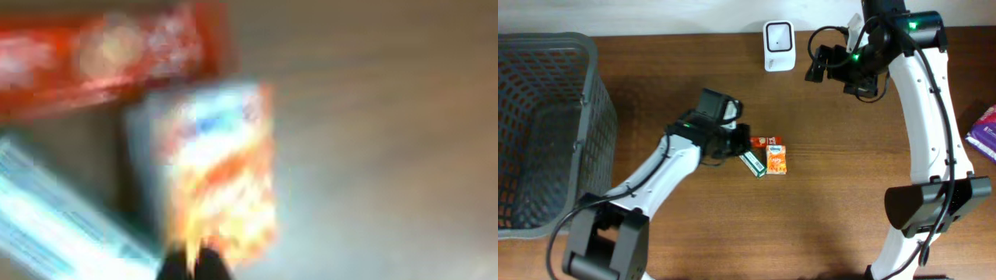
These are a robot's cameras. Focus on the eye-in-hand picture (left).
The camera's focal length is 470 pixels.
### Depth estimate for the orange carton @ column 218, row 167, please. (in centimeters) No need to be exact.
approx. 19 centimeters

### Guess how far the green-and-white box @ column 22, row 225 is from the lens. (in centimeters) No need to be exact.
approx. 15 centimeters

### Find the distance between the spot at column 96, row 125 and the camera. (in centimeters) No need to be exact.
approx. 18 centimeters

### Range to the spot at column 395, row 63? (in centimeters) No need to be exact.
approx. 30 centimeters

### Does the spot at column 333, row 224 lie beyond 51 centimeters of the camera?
no

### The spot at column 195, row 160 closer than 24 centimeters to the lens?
yes

